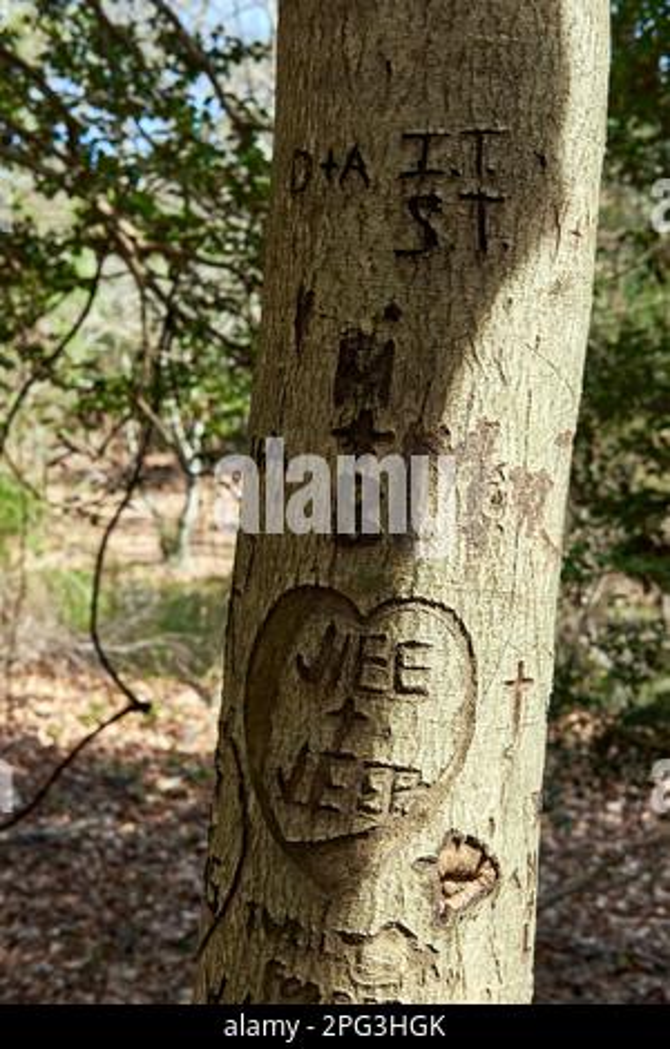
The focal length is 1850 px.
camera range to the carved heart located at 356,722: 144 cm.
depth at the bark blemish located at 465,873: 145 cm.
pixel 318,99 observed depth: 146 cm.
